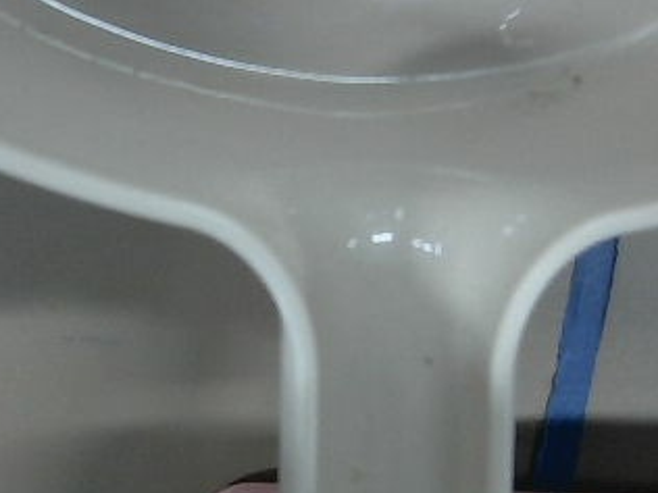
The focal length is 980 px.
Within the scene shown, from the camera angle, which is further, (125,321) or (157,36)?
(125,321)

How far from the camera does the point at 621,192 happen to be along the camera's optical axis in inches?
5.58

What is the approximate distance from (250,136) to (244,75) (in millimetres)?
29

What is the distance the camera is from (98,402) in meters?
0.228

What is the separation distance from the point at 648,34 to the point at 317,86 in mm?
63

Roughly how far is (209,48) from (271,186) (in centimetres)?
5.6

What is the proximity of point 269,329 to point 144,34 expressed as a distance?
74 mm

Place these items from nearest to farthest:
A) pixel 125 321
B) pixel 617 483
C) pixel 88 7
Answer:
pixel 88 7
pixel 125 321
pixel 617 483

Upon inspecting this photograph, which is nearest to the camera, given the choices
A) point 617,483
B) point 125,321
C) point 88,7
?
point 88,7

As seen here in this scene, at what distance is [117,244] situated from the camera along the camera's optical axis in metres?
0.213

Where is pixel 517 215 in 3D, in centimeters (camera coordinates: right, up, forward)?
(2.7, 0.4, 14.1)

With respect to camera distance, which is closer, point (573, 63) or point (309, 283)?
point (309, 283)

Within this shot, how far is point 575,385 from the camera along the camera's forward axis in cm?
23.9

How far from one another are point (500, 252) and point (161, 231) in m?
0.095

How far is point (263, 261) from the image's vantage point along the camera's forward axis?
0.136 metres

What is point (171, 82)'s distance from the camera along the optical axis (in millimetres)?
184

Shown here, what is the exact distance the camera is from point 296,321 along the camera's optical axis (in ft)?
0.443

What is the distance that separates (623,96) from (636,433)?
10.8 cm

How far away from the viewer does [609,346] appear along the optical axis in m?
0.236

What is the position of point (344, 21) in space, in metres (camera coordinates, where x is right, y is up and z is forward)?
(0.003, 0.043, 0.190)

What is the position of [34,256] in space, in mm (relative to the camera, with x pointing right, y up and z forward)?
(-64, -2, 212)

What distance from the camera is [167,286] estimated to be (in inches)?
8.58

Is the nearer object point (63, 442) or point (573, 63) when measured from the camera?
point (573, 63)
